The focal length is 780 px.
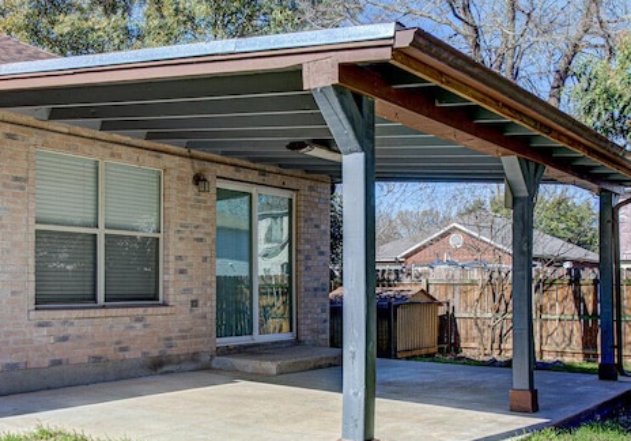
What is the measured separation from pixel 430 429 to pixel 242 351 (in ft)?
14.7

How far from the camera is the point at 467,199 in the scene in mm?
34063

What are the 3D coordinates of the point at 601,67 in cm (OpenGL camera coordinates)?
(463, 248, -1272)

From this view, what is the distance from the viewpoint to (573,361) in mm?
14528

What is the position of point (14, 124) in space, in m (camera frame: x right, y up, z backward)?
(-3.03, 0.96, -7.89)

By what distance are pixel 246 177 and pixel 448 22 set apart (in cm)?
1176

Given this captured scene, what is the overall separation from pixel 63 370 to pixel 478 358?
887cm

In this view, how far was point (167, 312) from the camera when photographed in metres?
9.65

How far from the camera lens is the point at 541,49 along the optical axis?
20.7 metres

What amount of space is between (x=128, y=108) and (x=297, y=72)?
8.19ft

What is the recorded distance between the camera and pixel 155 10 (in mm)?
23518

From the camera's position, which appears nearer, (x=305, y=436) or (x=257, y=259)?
(x=305, y=436)

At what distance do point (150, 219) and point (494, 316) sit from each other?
823 cm

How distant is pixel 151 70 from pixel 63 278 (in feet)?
12.8

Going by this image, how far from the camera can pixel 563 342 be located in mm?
14757

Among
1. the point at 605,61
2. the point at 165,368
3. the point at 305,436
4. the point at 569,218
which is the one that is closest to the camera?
the point at 305,436

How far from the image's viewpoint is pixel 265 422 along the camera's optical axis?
685 cm

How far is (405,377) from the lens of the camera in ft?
33.2

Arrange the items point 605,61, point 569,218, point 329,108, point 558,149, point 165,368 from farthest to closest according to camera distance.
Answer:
point 569,218 > point 605,61 > point 165,368 > point 558,149 > point 329,108

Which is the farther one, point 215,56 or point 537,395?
point 537,395

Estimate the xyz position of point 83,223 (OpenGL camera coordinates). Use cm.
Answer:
(-260, -4, -880)

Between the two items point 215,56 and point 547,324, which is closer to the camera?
point 215,56

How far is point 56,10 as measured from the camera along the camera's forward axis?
913 inches
